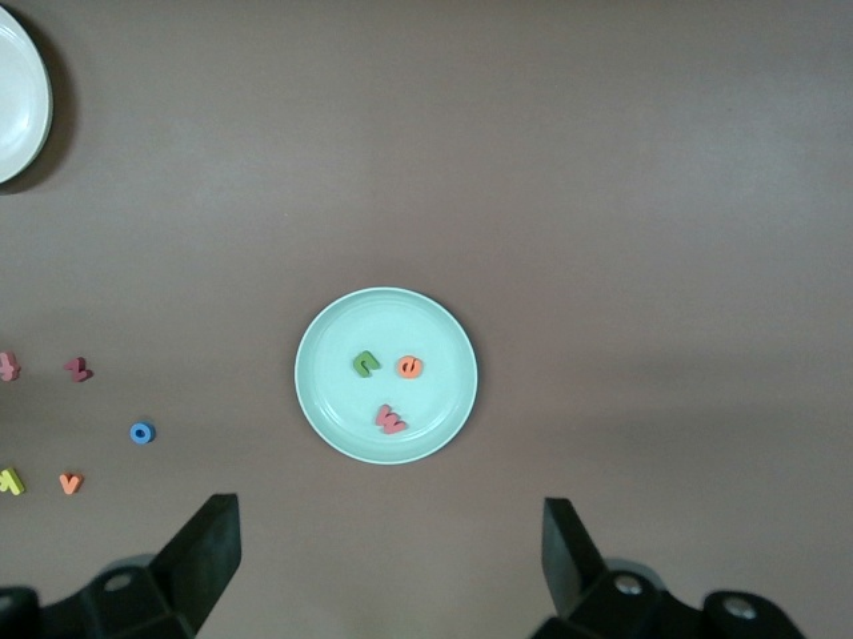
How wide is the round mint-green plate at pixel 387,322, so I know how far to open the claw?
0.199 meters.

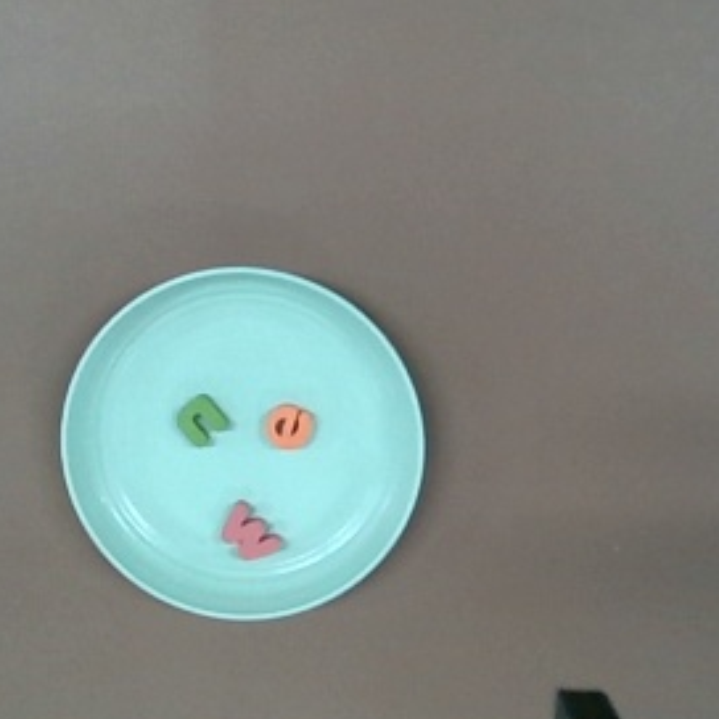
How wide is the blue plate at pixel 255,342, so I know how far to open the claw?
0.200 meters.

